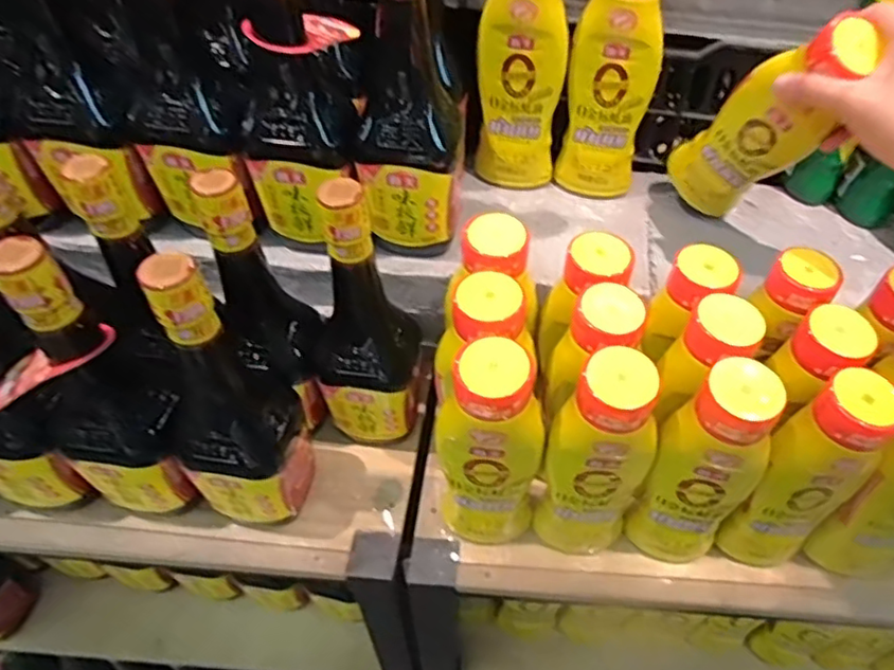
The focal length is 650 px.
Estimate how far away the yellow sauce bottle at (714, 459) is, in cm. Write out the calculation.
Edges: (748, 358), (670, 562)
Real span ≈ 17.0 cm
Span in pixels = √((748 - 670)² + (562 - 358)²) = 218 px
Depth = focal length · real span / span in pixels = 650 · 17.0 / 218 = 50.7 cm
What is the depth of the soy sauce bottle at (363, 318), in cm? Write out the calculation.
Edges: (360, 183), (360, 443)
Real span ≈ 21.6 cm
Span in pixels = 443 - 183 = 260 px
Depth = focal length · real span / span in pixels = 650 · 21.6 / 260 = 54.0 cm
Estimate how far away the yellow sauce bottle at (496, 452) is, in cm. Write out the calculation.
Edges: (490, 336), (490, 544)
Real span ≈ 16.2 cm
Span in pixels = 544 - 336 = 208 px
Depth = focal length · real span / span in pixels = 650 · 16.2 / 208 = 50.6 cm
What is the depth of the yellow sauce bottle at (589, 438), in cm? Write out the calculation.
Edges: (619, 346), (582, 555)
Real span ≈ 16.4 cm
Span in pixels = √((619 - 582)² + (555 - 346)²) = 212 px
Depth = focal length · real span / span in pixels = 650 · 16.4 / 212 = 50.3 cm
